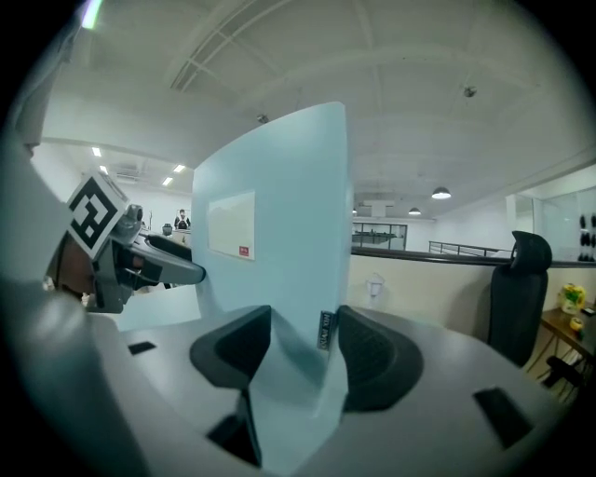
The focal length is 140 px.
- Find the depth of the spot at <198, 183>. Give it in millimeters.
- 155 mm
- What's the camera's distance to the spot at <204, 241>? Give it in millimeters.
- 152 mm
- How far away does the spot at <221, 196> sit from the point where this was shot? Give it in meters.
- 0.136 m
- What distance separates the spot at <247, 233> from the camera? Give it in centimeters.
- 12.2 cm
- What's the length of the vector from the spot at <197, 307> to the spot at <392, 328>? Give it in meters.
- 0.662 m
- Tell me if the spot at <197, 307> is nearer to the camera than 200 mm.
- no
